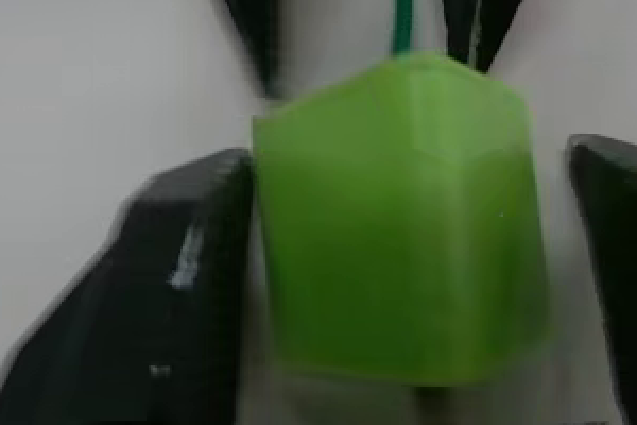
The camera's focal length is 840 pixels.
[INFO] the lime green block width (real): 2.9 cm
